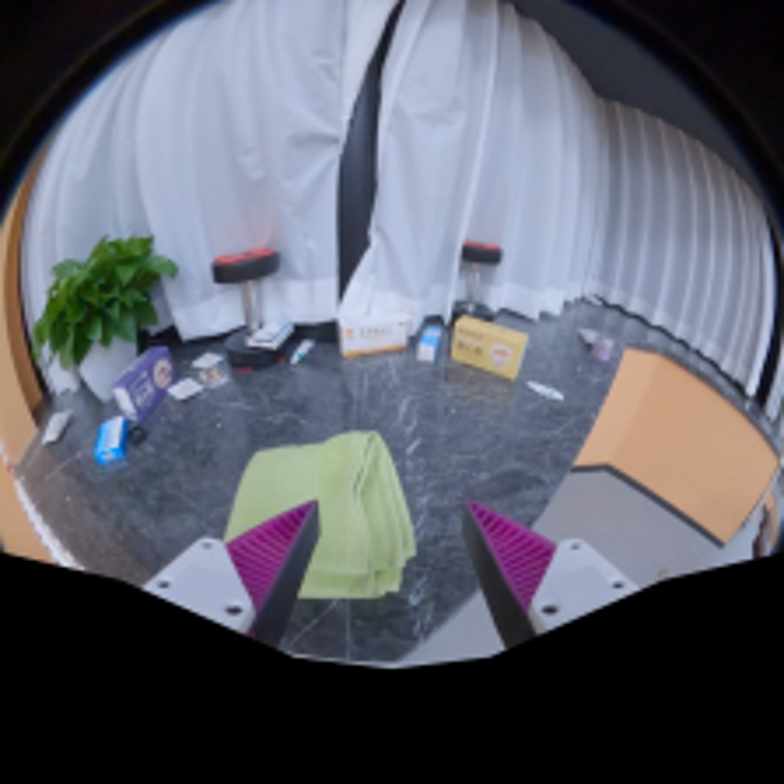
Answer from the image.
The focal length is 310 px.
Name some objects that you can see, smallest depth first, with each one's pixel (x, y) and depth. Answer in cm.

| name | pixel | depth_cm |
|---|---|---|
| green towel | [365, 544] | 29.2 |
| purple box | [145, 386] | 49.6 |
| black red stool | [257, 264] | 56.1 |
| white plastic packet | [215, 376] | 63.6 |
| book | [271, 337] | 65.8 |
| yellow cardboard box | [481, 344] | 69.1 |
| white orange box | [358, 337] | 72.5 |
| blue box | [432, 337] | 75.4 |
| black red stool | [477, 257] | 79.6 |

